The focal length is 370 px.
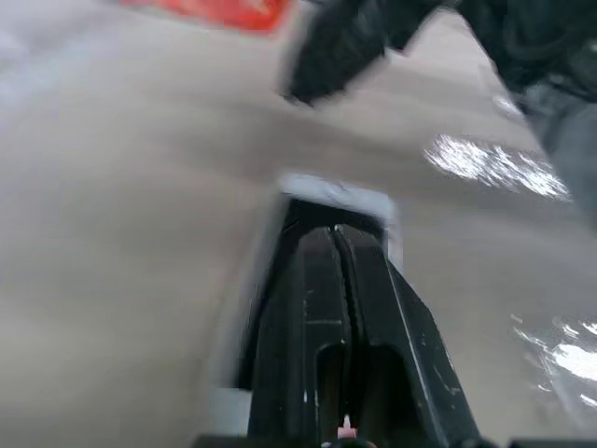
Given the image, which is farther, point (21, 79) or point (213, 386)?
point (21, 79)

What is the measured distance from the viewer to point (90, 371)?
0.118m

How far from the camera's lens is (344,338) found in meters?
0.060

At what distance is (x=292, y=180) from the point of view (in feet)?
0.648

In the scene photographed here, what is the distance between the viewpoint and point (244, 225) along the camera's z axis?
0.172m

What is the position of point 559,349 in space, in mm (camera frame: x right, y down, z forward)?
(107, 51, 149)

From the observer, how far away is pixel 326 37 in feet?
0.488

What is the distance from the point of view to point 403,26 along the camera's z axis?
153mm

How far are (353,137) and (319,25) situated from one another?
0.096m

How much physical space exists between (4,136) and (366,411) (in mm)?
227

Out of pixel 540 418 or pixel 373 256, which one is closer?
pixel 373 256

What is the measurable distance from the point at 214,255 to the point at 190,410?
6.4cm

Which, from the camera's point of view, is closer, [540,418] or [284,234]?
[540,418]

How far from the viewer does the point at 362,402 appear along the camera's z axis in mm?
64

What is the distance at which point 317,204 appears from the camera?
18.5 cm

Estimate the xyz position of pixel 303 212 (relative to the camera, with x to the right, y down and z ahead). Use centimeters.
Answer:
(0.3, -0.6, 18.0)

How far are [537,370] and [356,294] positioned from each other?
0.118 m
